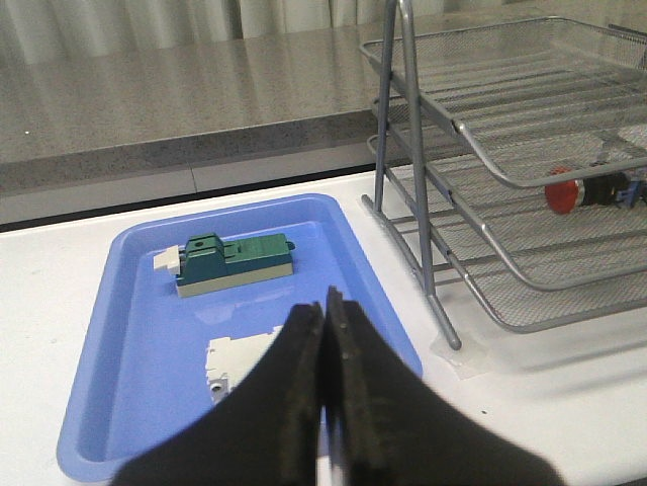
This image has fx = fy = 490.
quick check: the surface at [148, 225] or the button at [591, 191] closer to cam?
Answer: the button at [591, 191]
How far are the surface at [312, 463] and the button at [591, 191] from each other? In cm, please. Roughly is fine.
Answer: ~37 centimetres
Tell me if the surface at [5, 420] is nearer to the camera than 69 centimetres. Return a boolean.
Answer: true
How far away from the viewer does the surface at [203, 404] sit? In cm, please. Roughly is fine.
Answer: ~39 centimetres
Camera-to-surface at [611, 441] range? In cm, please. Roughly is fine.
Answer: ~34 centimetres
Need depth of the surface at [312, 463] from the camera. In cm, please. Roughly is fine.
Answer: ~8 centimetres
